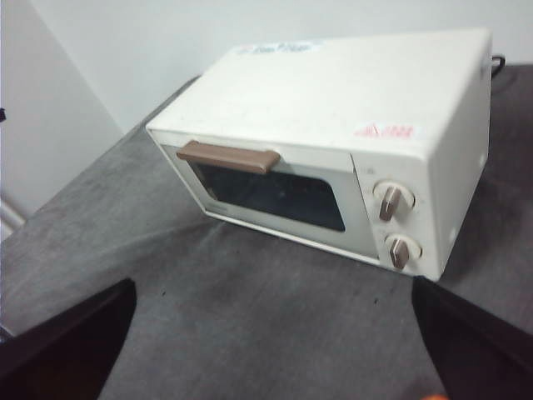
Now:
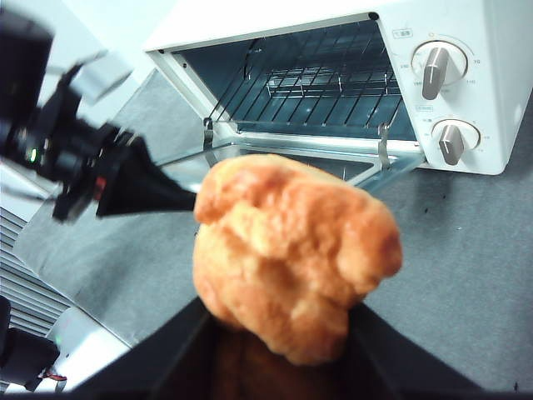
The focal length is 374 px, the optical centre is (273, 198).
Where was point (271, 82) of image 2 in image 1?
hidden
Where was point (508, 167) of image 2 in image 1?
[443, 276]
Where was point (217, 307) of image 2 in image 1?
moved
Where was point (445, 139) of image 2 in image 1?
[394, 250]
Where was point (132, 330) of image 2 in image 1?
hidden
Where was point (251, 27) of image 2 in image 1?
[249, 137]
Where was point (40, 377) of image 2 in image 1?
out of view
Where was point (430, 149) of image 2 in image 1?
[382, 252]
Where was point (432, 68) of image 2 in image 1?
[388, 203]
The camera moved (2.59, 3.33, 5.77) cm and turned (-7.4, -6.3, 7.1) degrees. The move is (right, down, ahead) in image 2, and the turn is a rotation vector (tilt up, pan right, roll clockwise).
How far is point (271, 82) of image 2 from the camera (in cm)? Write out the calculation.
Match in image 1: hidden, so can't triangulate
Depth ≈ 56.2 cm
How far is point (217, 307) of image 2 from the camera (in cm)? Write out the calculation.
Match in image 1: it moved, so can't triangulate
Depth ≈ 8.7 cm
